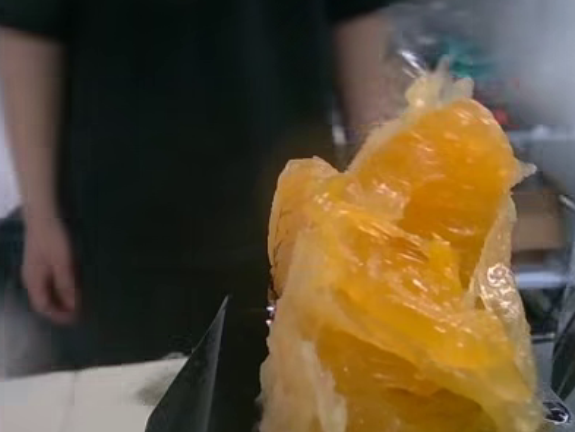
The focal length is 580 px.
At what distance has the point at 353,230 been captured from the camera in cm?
6.5

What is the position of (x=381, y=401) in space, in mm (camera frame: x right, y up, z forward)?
(9, -19, 58)

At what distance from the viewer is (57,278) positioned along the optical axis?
29.59 inches

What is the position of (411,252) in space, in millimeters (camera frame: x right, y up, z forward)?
(14, -4, 64)

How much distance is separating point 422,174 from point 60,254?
74.7cm

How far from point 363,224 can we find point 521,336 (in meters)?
0.021

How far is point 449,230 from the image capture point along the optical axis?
0.066 metres

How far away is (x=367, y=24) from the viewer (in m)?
0.755

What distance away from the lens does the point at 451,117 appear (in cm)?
7.0

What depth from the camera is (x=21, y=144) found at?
706mm

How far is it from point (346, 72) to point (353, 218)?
73.8 centimetres

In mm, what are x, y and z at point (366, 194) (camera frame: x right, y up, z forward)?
(9, 3, 69)

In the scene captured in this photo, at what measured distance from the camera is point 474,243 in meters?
0.066

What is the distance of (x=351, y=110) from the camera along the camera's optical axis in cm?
79.8

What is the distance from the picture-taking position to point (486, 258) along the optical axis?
0.067 m
